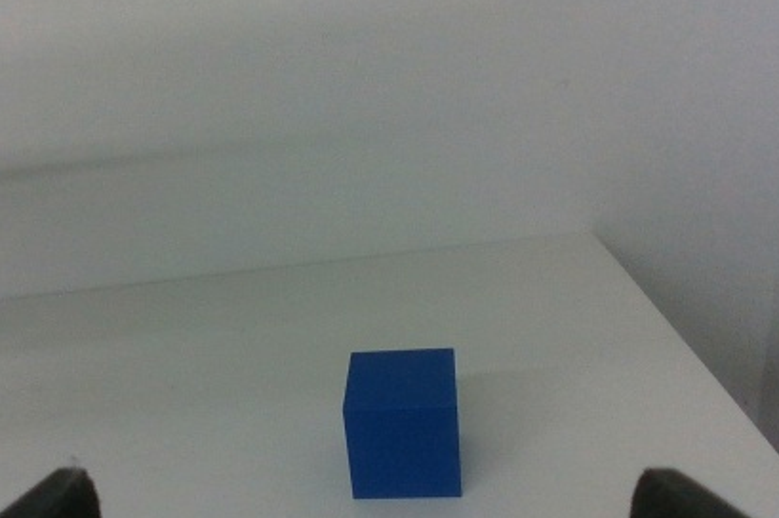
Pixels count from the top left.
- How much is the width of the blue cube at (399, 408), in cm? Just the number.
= 4.7
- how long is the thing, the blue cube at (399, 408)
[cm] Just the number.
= 6.7
